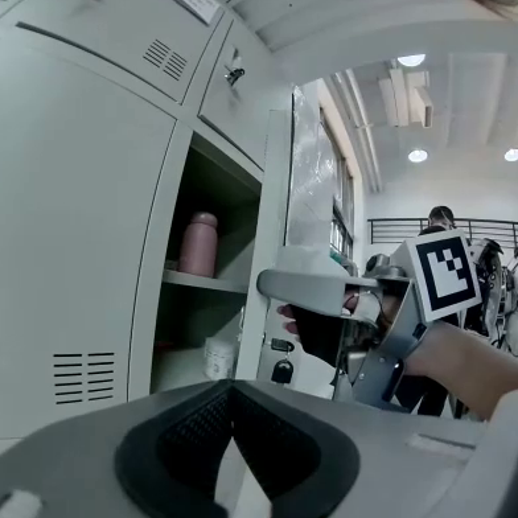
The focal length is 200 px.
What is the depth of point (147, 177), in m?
0.216
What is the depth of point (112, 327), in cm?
20.4
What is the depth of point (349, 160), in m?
4.319
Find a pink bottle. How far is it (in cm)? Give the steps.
Position in the image: (198, 249)
Endpoints: (183, 242), (216, 246)
Span in pixels = √((216 − 183)² + (246 − 242)²) = 33 px
True span ≈ 6.8 cm
Distance from the camera = focal length × true span / span in pixels = 200 × 6.8 / 33 = 41.2 cm
